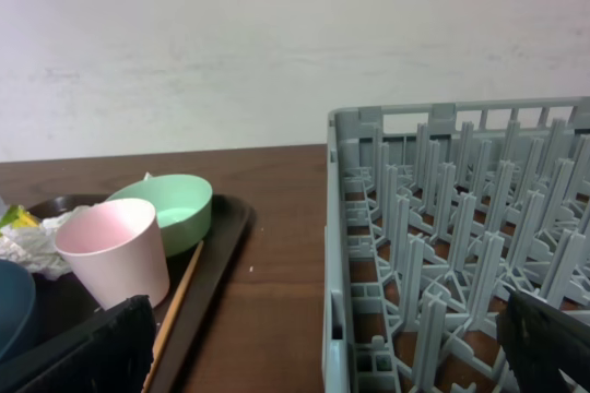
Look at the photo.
If this photo were flipped top to bottom, which half would the pink cup appear in, right or left?
Options: right | left

left

In a 180-degree rotated copy of this photo, is the gripper to the right of the pink cup?
Options: no | yes

no

